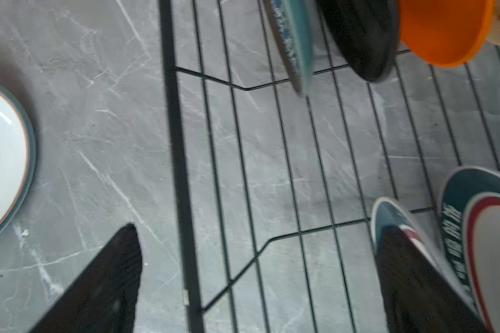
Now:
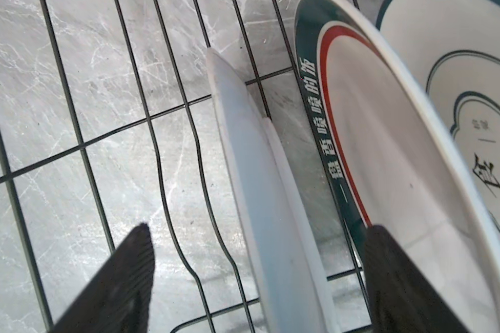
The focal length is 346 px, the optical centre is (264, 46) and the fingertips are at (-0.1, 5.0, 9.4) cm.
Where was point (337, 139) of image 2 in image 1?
[477, 287]
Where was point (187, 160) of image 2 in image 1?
[322, 276]
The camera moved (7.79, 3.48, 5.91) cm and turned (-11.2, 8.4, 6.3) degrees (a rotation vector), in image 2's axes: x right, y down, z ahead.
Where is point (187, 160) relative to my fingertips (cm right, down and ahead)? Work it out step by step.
Match in image 1: (322, 276)
Lens distortion: small
With the camera's turn undone = (322, 276) rotated by (11.2, -8.4, -6.3) degrees = (286, 182)
Disparity in x = 286 - 187 = 99 px
Pixels from centre = 286 - 264 = 22 px
Depth = (focal length · move right - pixels from centre · move ahead) / disparity = (346 · 7.79 - 22 · 5.91) / 99 = (2695.34 - 130.02) / 99 = 2565.32 / 99 = 25.9 cm
Right of the camera ≈ -5.8 cm
Down from the camera ≈ 8.0 cm
From the fingertips = (right, down, depth) - fingertips = (-5.8, 8.0, 25.9) - (-0.1, 5.0, 9.4) = (-5.7, 3.0, 16.5) cm
If I closed now, would that point be between the fingertips? no
